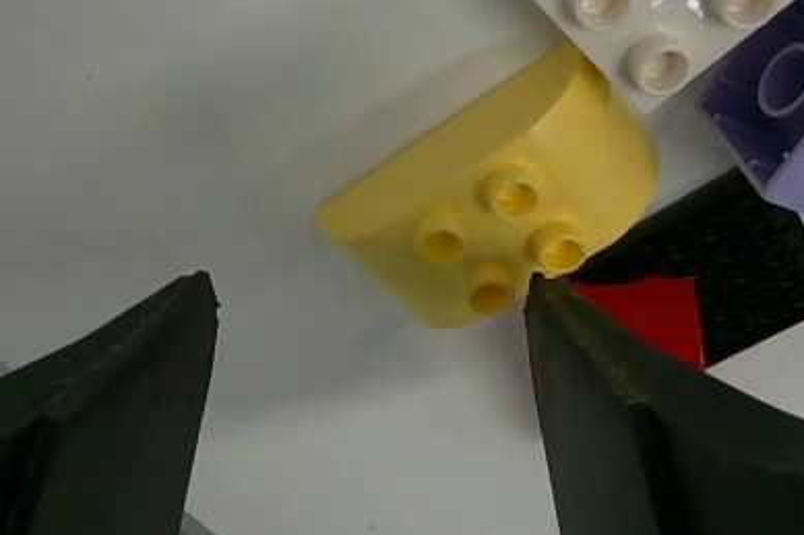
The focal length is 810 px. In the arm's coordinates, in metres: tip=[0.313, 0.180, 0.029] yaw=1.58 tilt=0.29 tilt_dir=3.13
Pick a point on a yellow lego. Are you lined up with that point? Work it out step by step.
Yellow lego: pixel (542, 170)
Spot straight below the gripper: (369, 264)
Gap right in the picture ~ 0.031 m
Gap up in the picture ~ 0.024 m
Picture right, in the arm's axes = (cos(yaw), sin(yaw)) = (cos(1.58), sin(1.58)) = (-0.009, 1.000)
Picture up, in the arm's axes = (-sin(yaw), cos(yaw)) = (-1.000, -0.009)
Move = gap right * picture right + gap up * picture up = 0.031 * (-0.009, 1.000) + 0.024 * (-1.000, -0.009) = (-0.024, 0.031) m
Target = tip + move = (0.313, 0.180) + (-0.024, 0.031) = (0.289, 0.211) m
Distance to move = sqrt((-0.024)**2 + 0.031**2) = 0.039 m
Lined up (within 0.02 m)? 0.039 >= 0.02, so no
